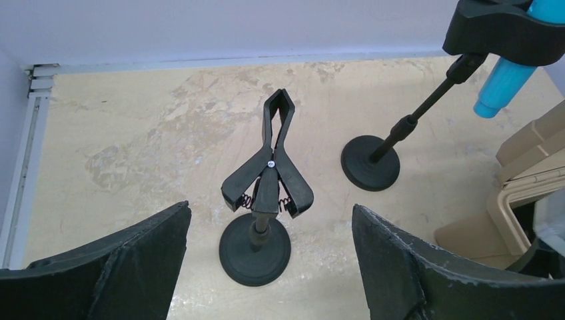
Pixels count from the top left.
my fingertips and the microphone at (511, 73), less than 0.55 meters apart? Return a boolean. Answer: true
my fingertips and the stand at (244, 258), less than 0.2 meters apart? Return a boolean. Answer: false
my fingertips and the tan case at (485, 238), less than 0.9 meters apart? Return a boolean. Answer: true
